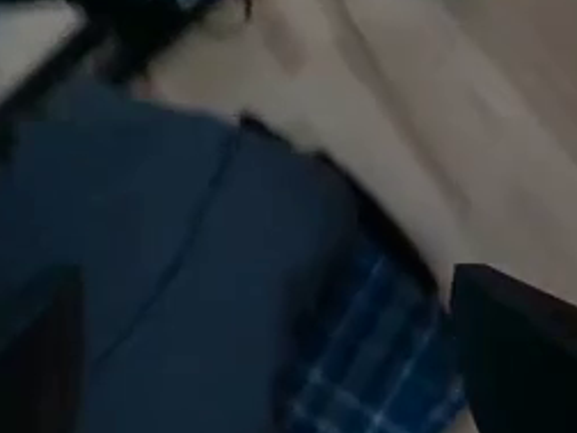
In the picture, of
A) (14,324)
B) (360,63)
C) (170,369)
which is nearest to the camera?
(14,324)

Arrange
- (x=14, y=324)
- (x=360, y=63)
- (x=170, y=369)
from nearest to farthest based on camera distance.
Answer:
(x=14, y=324) < (x=170, y=369) < (x=360, y=63)

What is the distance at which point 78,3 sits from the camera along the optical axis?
1.686ft

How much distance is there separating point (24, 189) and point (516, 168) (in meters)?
0.28

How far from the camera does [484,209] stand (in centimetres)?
43.5

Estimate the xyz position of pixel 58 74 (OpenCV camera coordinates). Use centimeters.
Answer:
(-20.8, -12.8, 64.5)

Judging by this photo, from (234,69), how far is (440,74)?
6.26 inches

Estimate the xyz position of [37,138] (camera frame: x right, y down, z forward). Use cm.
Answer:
(-15.5, -4.8, 44.1)

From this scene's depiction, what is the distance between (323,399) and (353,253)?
7.6 centimetres

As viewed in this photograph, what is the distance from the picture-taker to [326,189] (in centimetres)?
38.4

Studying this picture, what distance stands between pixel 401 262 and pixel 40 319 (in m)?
0.38

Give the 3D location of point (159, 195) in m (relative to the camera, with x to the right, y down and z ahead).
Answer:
(-0.070, -0.011, 0.392)

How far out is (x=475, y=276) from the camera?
0.10m

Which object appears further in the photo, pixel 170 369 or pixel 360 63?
pixel 360 63

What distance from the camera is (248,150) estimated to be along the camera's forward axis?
1.274ft

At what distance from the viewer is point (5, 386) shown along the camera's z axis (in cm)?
7.2

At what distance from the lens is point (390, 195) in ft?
1.53

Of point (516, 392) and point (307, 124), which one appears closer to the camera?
point (516, 392)

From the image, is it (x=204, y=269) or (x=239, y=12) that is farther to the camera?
(x=239, y=12)

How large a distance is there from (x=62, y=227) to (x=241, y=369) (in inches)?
5.32

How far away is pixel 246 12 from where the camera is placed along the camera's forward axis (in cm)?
55.7

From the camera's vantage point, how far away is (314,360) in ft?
1.27

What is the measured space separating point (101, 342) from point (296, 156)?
0.14 meters
